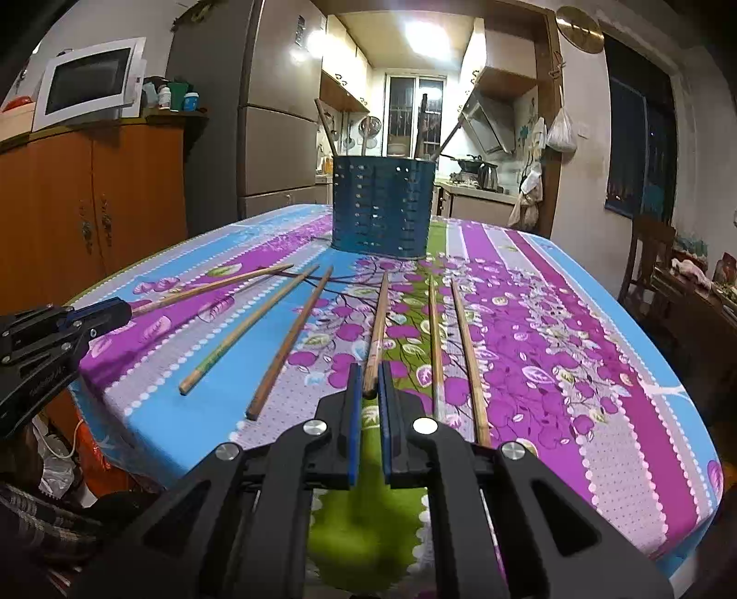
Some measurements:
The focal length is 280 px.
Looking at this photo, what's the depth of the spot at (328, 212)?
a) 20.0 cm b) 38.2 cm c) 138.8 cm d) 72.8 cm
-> d)
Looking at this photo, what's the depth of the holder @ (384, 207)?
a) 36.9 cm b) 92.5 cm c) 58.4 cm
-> a)
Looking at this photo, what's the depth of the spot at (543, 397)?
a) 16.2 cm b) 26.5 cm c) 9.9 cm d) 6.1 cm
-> a)
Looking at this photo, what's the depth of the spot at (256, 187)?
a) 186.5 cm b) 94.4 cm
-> b)
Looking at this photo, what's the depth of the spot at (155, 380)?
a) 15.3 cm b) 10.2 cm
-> a)
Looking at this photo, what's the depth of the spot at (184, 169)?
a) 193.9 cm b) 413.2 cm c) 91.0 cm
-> c)
